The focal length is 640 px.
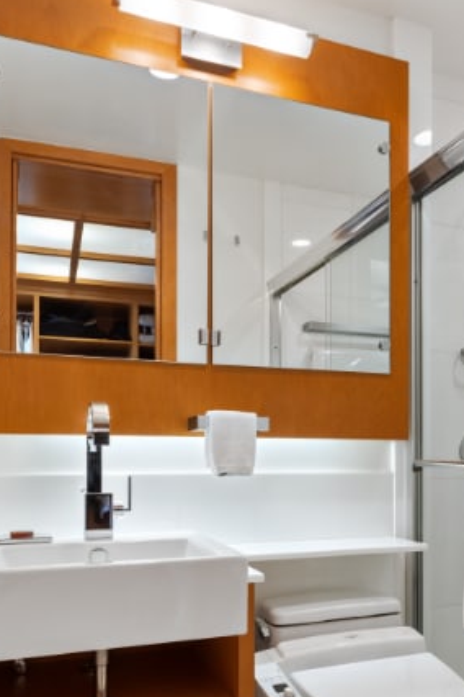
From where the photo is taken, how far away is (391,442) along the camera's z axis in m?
2.08

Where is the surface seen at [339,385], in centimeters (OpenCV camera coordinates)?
(33, 12, 198)

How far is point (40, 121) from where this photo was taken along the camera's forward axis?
1833 mm

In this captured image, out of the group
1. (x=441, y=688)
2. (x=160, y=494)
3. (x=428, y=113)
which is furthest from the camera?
(x=428, y=113)

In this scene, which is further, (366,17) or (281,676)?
(366,17)

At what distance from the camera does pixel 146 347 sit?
1812 mm

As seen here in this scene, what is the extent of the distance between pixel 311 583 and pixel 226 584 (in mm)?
694

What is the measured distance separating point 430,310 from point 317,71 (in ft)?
2.66

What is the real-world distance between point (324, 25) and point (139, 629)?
75.6 inches

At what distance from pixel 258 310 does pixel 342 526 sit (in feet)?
2.32

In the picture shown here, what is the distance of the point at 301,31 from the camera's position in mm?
2008

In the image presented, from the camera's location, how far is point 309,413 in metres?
1.93

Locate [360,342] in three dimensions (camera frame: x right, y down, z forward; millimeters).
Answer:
(406, -12, 2027)

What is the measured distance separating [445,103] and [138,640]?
216 centimetres

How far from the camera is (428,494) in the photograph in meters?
1.98

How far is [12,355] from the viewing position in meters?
1.71

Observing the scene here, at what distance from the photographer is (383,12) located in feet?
7.45

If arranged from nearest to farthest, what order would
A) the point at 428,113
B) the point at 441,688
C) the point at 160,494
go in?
the point at 441,688
the point at 160,494
the point at 428,113

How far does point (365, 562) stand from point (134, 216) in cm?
122

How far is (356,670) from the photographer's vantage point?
58.2 inches

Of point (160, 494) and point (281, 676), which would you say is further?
point (160, 494)

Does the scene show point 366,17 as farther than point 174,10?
Yes

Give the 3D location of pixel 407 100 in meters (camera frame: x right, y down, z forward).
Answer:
(0.58, -0.80, 2.23)
